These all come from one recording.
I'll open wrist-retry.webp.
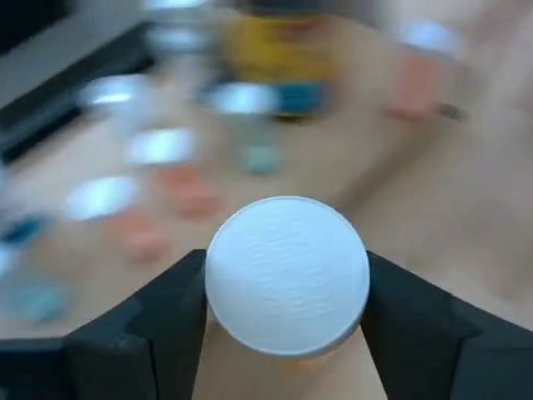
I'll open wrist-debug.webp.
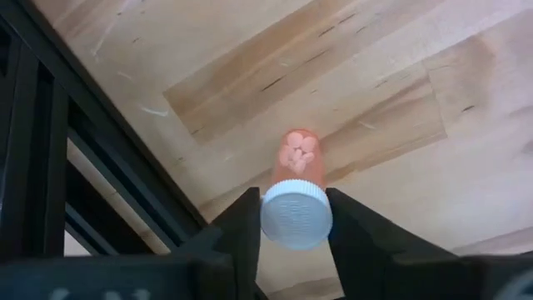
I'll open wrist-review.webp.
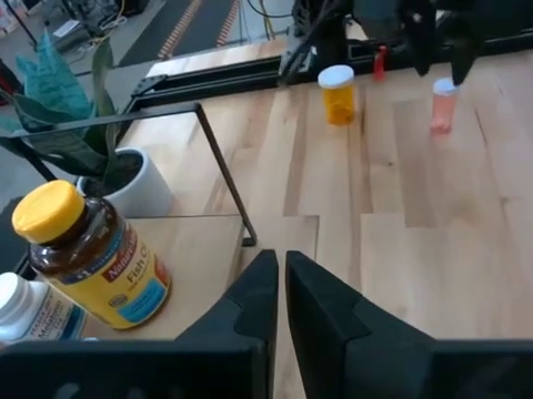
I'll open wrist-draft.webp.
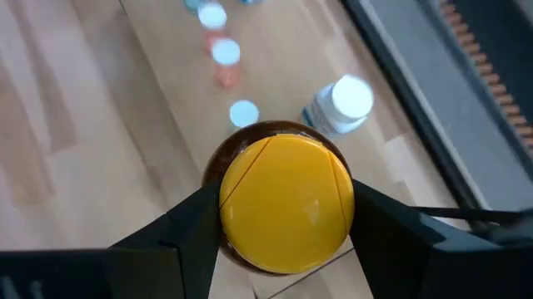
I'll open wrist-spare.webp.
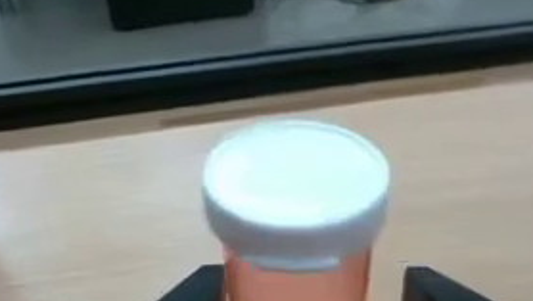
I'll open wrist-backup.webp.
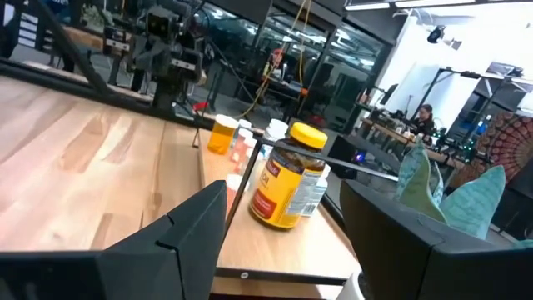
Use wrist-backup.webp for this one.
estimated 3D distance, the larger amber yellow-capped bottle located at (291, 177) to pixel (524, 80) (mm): 5009
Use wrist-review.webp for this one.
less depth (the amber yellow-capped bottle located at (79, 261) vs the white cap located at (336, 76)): amber yellow-capped bottle
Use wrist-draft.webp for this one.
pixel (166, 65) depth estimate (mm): 312
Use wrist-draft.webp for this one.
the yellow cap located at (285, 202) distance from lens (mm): 91
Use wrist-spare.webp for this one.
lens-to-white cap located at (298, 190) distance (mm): 79
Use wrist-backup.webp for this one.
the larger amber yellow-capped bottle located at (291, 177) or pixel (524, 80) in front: larger amber yellow-capped bottle located at (291, 177)
